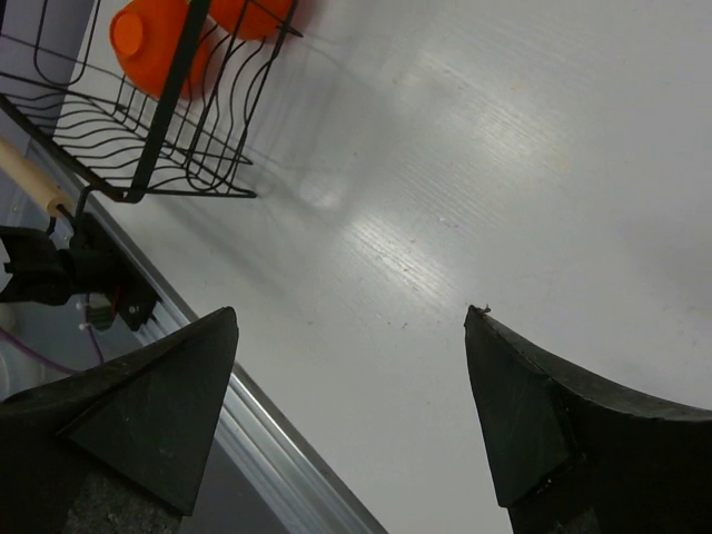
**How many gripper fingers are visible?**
Two gripper fingers are visible.

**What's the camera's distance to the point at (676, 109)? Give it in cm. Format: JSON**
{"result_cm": 30.2}

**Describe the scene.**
A wrist camera looks down at a mostly bare white tabletop, with two dark gripper fingers at the bottom of the view. A black wire rack holding orange dishes stands at the upper left. A silver metal rail runs along the table's edge, with dark hardware and a cable beside it.

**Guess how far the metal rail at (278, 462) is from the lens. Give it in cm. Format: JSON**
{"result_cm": 49.6}

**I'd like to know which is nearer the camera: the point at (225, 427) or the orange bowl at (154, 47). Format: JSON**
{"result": "orange bowl at (154, 47)"}

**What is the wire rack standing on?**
The wire rack is standing on the white tabletop.

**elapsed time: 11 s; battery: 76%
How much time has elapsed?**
11 seconds.

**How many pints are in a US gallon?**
There are 8 pints in a US gallon.

